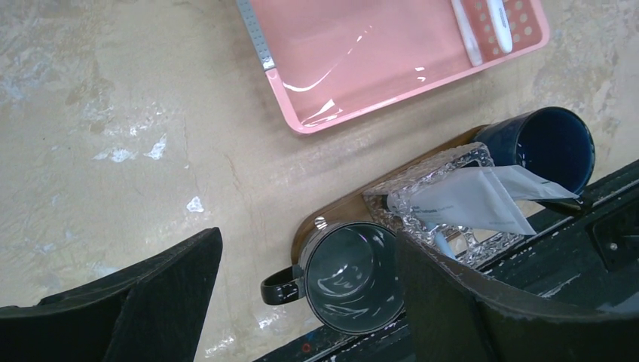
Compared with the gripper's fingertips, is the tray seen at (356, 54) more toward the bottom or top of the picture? top
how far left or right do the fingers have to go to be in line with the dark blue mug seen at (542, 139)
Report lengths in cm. right: 23.8
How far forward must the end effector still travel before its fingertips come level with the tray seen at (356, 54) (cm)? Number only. 28.9
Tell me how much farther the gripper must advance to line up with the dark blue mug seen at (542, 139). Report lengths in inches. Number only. 7.1
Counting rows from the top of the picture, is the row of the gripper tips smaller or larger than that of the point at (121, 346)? smaller
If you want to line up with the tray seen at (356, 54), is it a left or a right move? right
